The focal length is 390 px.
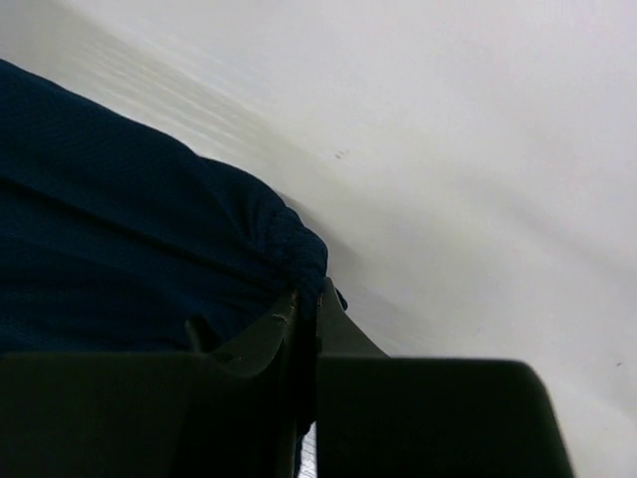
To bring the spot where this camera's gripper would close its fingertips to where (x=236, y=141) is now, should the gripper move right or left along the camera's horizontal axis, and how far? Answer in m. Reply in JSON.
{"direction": "left", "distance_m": 0.035}

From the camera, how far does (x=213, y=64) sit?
0.172 m

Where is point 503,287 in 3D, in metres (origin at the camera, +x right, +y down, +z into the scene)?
(0.090, 0.026, 0.199)

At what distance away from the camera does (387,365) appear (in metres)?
0.033

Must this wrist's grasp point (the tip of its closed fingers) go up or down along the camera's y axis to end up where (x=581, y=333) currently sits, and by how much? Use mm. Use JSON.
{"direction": "down", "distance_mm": 33}

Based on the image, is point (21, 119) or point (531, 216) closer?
point (21, 119)

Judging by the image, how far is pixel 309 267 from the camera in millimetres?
163

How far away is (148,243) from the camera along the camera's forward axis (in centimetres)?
16.7

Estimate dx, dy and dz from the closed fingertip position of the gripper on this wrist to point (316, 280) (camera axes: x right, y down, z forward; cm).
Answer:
(0.2, -0.3, -0.3)

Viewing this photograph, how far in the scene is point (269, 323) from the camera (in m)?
0.099

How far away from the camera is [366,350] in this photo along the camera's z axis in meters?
0.082

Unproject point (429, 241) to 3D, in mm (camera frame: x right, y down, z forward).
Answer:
(50, 3, 192)

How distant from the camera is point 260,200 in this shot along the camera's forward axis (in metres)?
0.171

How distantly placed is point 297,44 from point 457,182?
0.329ft

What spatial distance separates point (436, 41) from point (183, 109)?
123 millimetres

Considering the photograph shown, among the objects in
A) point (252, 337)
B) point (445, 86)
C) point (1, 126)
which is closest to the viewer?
point (252, 337)

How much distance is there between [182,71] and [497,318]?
0.628 ft

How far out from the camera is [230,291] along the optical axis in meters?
0.172

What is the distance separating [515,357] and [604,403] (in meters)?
0.062

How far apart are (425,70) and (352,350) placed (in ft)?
0.507

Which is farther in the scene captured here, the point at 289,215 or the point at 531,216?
the point at 531,216

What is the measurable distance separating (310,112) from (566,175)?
138 millimetres

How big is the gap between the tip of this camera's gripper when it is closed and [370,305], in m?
0.050

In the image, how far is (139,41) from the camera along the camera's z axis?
16.7cm

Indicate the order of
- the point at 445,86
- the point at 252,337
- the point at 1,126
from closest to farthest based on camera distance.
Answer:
the point at 252,337 → the point at 1,126 → the point at 445,86

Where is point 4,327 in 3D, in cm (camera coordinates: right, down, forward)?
(-13.2, 3.7, 15.8)

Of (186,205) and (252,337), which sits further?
(186,205)
